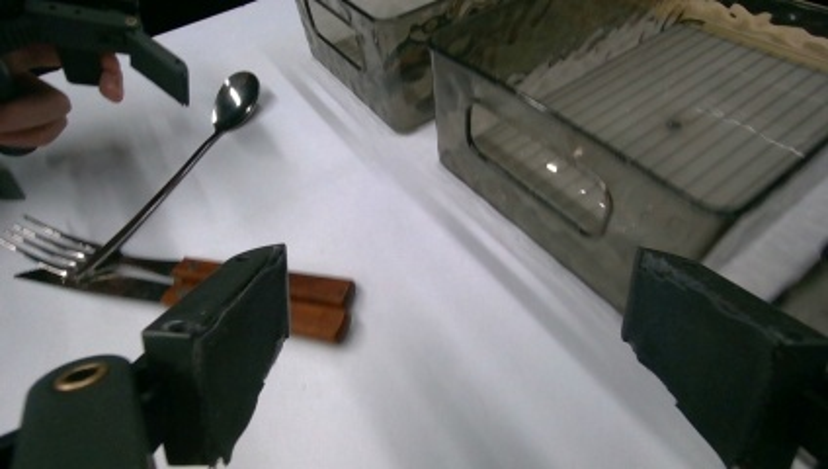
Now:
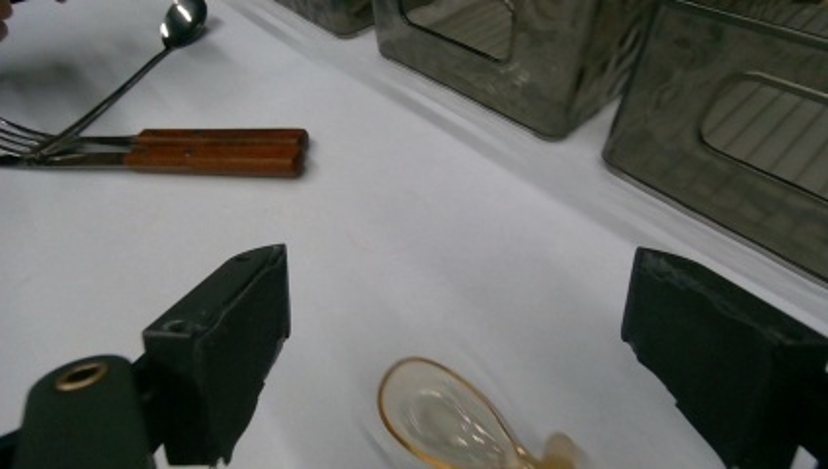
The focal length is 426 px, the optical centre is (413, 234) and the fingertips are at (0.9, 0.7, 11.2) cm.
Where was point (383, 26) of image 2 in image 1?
[444, 132]
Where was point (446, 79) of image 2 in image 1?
[516, 217]
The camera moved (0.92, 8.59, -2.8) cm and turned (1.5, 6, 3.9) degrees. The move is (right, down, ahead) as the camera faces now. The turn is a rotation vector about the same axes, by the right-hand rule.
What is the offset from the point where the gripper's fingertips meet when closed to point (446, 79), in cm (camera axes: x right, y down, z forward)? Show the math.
Same point in image 1: (516, 217)
Lens distortion: small
With the camera's turn undone = (516, 217) rotated by (-1.5, -6, -3.9) degrees = (469, 223)
Parallax in y = 223 - 79 = 144 px
Pixels from centre = 223 - 234 = -11 px
Depth = (focal length * move down - pixels from centre * move ahead) / parallax = (426 * 8.59 - (-11) * (-2.8)) / 144 = (3659.34 - 30.8) / 144 = 3628.54 / 144 = 25.2 cm
Right of the camera = (x - centre x) * depth / focal length = (446 - 413) * 25.2 / 426 = 2.0 cm
Down from the camera = (y - centre y) * depth / focal length = (79 - 234) * 25.2 / 426 = -9.2 cm
Offset = (right, down, depth) - fingertips = (2.0, -9.2, 25.2) - (0.9, 0.7, 11.2) = (1.1, -9.9, 14.0) cm
Is that point where the fingertips would close? no
